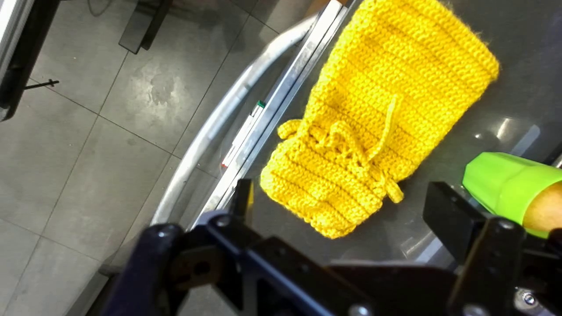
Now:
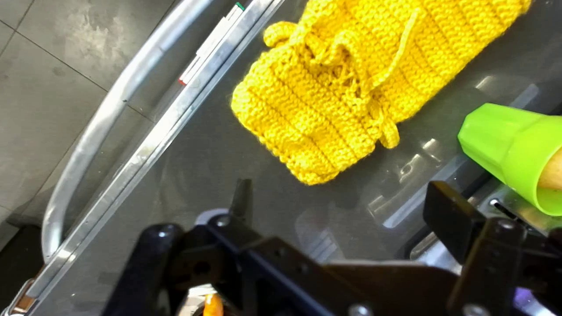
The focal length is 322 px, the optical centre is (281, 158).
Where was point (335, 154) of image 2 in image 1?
[349, 212]
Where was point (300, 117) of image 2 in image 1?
[315, 187]
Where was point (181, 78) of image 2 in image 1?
[223, 162]
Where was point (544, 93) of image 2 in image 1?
[545, 133]
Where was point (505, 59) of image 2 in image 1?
[492, 114]
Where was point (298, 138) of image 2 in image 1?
[315, 203]
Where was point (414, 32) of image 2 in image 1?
[396, 113]
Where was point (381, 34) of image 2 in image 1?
[369, 117]
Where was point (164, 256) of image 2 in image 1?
on the gripper
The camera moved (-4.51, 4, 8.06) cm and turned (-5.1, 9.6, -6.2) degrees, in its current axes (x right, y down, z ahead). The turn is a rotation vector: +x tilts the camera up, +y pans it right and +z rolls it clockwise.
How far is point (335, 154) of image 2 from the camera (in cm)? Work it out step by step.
Same point in image 1: (349, 212)
Lens distortion: small
With the camera's turn undone = (349, 212) rotated by (5.1, -9.6, 6.2) degrees = (289, 186)
Shift in x = 289 - 335 = -46 px
Pixels from centre = 289 - 281 = 8 px
Depth = (focal length * move right - pixels from centre * move ahead) / shift = (322 * (-4.51) - 8 * 8.06) / (-46) = (-1452.22 - 64.48) / (-46) = -1516.7 / (-46) = 33.0 cm
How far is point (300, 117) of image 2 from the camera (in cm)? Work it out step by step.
Same point in image 1: (315, 187)
Lens distortion: small
With the camera's turn undone = (315, 187) rotated by (5.1, -9.6, 6.2) degrees = (259, 159)
Shift in y = 159 - 117 = 42 px
Pixels from centre = 159 - 158 = 1 px
Depth = (focal length * move down - pixels from centre * move ahead) / shift = (322 * 4 - 1 * 8.06) / 42 = (1288 - 8.06) / 42 = 1279.94 / 42 = 30.5 cm
